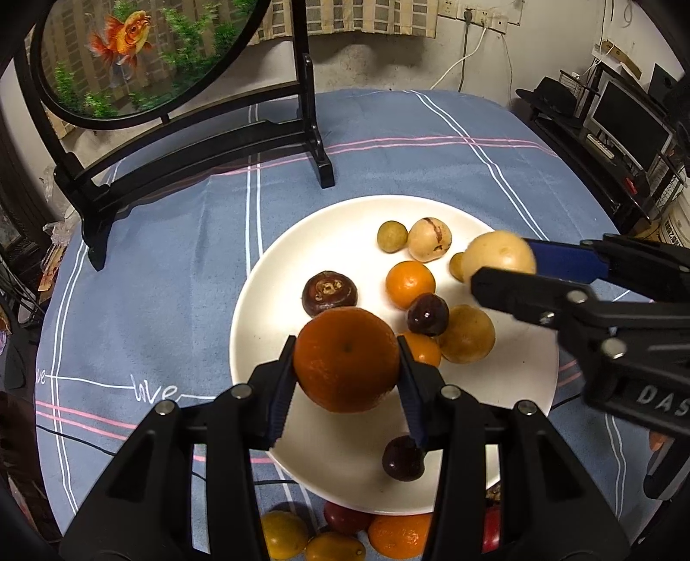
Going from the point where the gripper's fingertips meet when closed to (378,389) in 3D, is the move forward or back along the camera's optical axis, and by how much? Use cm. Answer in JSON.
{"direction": "back", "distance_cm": 3.9}

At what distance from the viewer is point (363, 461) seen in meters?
0.144

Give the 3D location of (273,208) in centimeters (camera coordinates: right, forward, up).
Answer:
(-7.8, 27.9, 7.2)

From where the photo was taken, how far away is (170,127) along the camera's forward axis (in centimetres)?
22.2

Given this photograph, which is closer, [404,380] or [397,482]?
[404,380]

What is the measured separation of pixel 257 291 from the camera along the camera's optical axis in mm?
191

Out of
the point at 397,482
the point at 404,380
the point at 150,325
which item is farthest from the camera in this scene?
the point at 150,325

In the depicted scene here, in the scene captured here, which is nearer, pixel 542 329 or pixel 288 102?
pixel 542 329

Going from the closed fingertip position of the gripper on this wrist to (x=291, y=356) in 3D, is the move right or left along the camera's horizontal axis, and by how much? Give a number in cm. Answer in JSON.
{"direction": "left", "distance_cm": 2.1}

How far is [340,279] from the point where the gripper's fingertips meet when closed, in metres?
0.074

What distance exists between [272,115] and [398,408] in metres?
0.456

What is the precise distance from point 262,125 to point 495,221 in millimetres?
292

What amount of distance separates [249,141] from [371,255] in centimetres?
21.1

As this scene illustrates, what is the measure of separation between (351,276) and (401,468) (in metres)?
0.152

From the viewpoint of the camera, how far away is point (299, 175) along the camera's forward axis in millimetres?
309

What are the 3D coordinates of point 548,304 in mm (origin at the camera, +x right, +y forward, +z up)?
(69, 70, -10)

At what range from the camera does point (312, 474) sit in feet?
0.414

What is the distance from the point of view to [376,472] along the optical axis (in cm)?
13.8

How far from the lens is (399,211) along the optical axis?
234 mm

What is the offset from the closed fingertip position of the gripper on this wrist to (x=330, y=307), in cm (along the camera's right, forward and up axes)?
(-1.0, 5.5, 1.1)

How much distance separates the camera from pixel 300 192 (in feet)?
0.961

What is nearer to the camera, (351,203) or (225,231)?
(351,203)

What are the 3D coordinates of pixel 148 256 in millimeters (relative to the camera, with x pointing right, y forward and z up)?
(-225, 244, 20)

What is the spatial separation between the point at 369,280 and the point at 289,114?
0.340 metres

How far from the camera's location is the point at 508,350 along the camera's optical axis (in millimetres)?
183

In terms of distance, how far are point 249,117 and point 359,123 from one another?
0.199 meters

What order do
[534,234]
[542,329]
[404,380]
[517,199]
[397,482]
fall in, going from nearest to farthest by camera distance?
[404,380] → [397,482] → [542,329] → [534,234] → [517,199]
